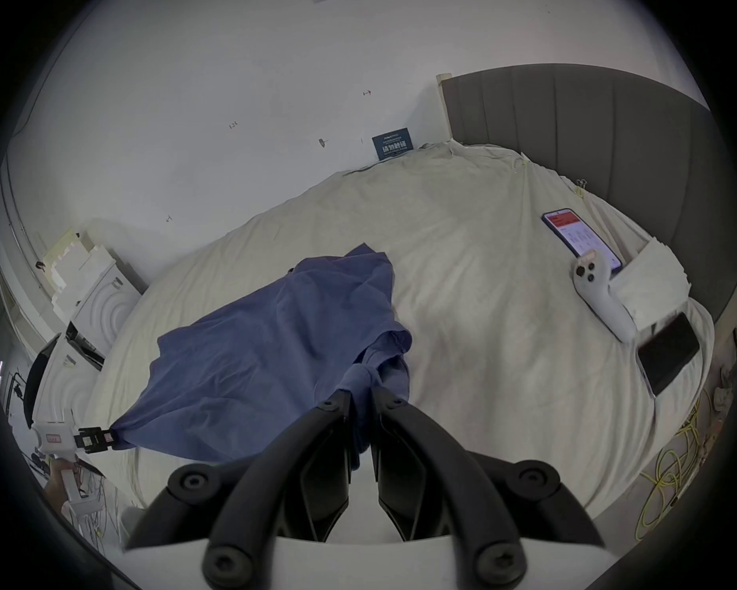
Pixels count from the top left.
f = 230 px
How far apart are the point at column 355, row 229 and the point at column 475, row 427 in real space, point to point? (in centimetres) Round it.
Around 42 centimeters, point to point.
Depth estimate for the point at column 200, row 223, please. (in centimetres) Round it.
It's about 98 centimeters away.
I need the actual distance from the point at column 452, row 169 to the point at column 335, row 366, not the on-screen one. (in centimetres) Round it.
Looks like 58 centimeters.
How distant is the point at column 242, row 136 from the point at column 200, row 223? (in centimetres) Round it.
Best guess: 54 centimeters.
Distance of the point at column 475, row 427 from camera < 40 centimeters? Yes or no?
Yes.
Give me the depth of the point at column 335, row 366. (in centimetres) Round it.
Maybe 25 centimeters.
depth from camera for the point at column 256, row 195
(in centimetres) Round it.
The camera is 96 centimeters from the point at column 256, row 195.
